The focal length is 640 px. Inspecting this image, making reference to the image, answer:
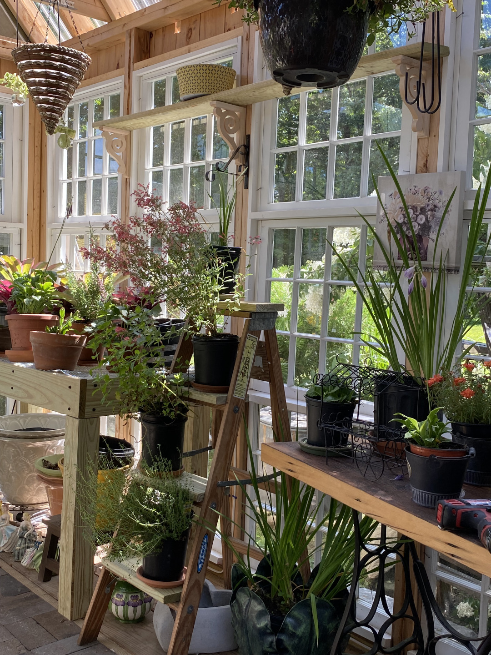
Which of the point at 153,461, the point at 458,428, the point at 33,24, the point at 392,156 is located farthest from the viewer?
the point at 33,24

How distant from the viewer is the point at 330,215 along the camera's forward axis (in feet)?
9.46

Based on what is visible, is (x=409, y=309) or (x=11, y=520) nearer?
(x=409, y=309)

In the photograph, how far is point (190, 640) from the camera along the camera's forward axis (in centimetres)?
212

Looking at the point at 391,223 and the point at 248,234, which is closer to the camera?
the point at 391,223

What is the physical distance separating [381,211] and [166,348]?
1020mm

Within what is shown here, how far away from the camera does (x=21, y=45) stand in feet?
8.75

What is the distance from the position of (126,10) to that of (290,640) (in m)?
3.84

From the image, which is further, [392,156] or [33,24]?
[33,24]

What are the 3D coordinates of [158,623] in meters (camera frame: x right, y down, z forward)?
(-0.31, 1.07, 2.31)

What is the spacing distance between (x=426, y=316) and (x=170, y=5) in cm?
251

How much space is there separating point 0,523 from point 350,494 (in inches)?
84.5

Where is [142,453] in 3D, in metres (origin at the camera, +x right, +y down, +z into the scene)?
(-0.38, 0.46, 2.36)

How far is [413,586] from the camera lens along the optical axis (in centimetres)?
239

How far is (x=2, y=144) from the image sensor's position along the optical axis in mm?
4914

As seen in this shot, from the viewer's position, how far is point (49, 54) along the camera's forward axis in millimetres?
2658

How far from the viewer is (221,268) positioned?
2.27 metres

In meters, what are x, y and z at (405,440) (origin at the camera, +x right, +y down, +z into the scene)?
(0.41, 0.29, 1.64)

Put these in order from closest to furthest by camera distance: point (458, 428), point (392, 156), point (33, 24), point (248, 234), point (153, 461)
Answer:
point (458, 428) → point (153, 461) → point (392, 156) → point (248, 234) → point (33, 24)

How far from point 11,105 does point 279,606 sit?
4251 millimetres

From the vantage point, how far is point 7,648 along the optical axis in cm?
227

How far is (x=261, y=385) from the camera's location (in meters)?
3.20

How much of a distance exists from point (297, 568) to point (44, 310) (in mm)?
1564
